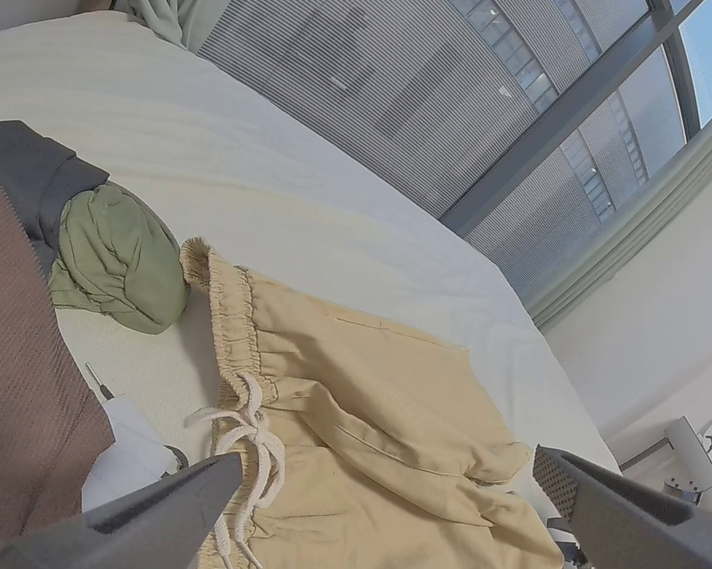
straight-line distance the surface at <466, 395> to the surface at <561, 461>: 16 in
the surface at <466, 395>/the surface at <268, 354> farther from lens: the surface at <466, 395>
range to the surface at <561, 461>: 3 in
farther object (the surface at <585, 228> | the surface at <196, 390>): the surface at <585, 228>
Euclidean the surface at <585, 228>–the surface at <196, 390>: 83 in
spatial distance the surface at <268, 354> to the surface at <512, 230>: 64 in
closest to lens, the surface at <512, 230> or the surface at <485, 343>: the surface at <485, 343>
